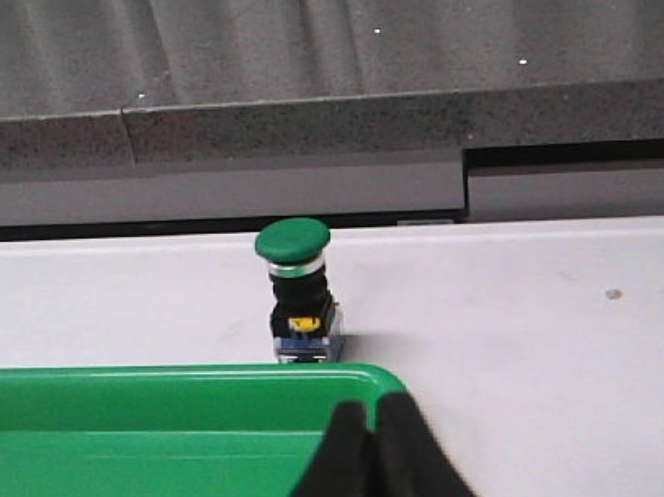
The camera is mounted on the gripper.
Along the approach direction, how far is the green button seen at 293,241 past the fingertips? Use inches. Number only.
10.7
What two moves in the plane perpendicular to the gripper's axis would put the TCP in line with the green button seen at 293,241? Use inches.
1.6 left / 2.7 down
